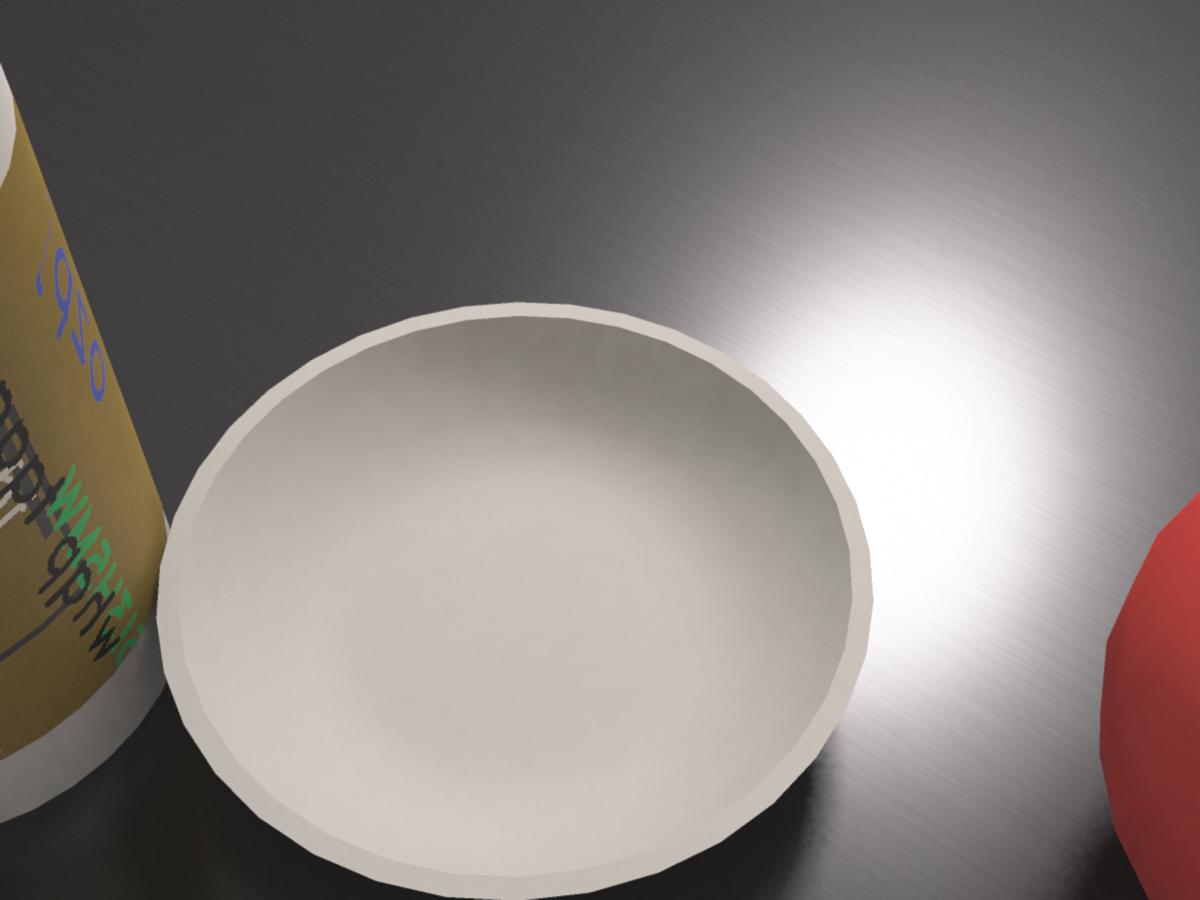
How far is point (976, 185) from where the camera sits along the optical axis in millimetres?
296

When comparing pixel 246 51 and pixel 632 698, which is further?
pixel 246 51

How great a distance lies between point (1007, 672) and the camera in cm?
22.8

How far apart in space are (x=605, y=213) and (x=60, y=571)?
13.6cm

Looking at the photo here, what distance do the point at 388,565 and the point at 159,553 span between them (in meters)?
0.035

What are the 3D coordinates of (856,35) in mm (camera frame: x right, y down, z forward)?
(55, -89, 326)

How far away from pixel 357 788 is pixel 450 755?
1.5 centimetres

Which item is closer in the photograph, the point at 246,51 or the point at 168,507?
the point at 168,507

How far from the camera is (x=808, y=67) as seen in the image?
31.9 cm

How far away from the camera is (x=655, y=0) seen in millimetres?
333

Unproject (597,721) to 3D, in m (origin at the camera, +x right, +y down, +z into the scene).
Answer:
(0.000, 0.039, 0.218)

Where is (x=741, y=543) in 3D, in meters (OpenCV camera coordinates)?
(0.022, 0.014, 0.233)

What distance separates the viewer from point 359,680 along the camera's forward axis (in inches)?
8.73

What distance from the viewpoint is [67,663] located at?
0.653 ft

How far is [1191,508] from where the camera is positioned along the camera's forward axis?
18.3 cm

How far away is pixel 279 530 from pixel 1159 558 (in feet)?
0.411

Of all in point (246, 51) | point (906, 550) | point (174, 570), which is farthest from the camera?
point (246, 51)

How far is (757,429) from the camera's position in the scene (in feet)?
0.771

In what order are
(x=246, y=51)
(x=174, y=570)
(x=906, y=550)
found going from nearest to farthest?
(x=174, y=570)
(x=906, y=550)
(x=246, y=51)

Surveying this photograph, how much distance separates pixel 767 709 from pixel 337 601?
0.067 m

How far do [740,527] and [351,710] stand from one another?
0.065 metres

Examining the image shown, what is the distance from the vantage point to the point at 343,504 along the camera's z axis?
0.781ft

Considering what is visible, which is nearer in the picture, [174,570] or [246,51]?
[174,570]
